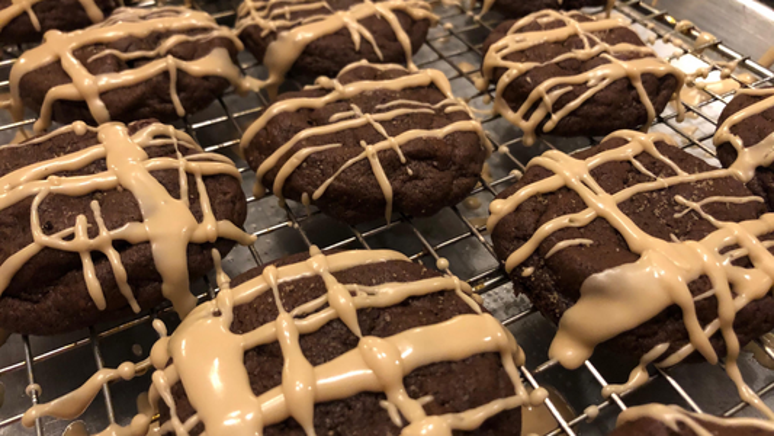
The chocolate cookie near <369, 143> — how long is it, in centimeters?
7 centimeters
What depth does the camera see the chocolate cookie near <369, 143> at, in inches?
8 inches
